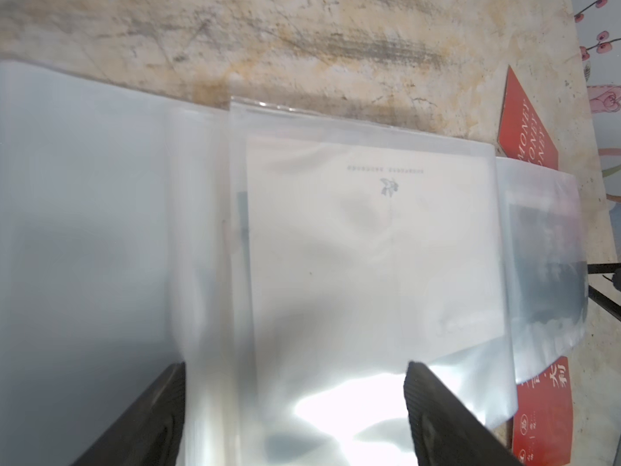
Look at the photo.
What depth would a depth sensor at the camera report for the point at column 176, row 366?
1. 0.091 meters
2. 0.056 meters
1. 0.091 meters
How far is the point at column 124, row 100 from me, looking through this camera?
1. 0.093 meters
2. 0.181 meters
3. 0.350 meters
1. 0.093 meters
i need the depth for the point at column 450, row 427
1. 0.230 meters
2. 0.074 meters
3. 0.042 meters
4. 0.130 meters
2. 0.074 meters
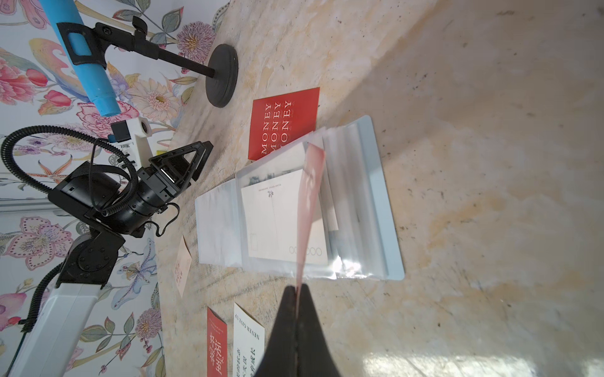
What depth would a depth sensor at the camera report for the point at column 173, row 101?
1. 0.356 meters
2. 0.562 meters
2. 0.562 meters
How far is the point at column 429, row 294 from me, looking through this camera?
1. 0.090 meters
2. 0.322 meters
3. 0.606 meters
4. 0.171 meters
4. 0.171 meters
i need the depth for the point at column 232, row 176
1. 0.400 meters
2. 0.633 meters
1. 0.400 meters
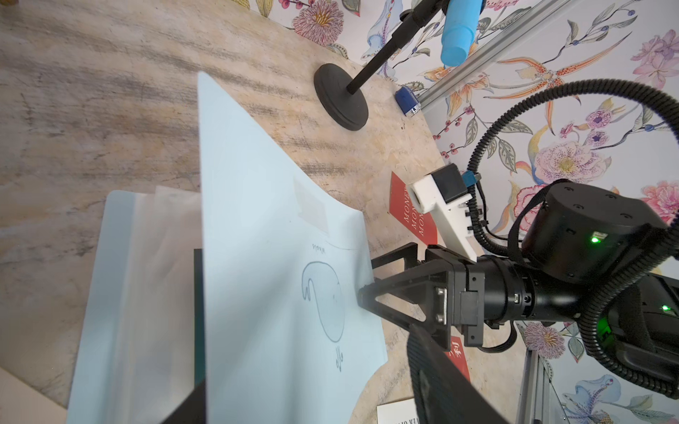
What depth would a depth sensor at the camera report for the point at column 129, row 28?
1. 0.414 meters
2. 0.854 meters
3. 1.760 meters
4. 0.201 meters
4. 0.201 meters
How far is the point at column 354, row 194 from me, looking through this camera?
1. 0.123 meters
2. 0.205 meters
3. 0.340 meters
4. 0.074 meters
3. 0.340 meters
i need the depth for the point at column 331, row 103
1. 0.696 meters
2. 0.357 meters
2. 0.357 meters
